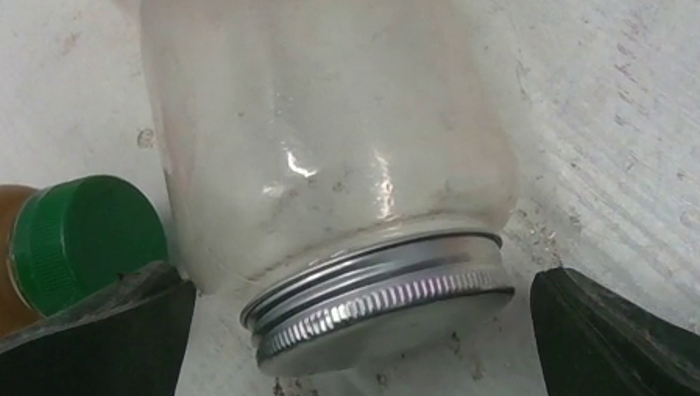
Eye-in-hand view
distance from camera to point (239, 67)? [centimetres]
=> 13.4cm
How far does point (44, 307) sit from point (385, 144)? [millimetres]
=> 106mm
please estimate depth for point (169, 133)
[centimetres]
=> 14.2cm
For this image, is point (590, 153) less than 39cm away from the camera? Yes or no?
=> yes
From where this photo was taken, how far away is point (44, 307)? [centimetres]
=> 17.5cm
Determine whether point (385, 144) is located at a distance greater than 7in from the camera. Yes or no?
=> no
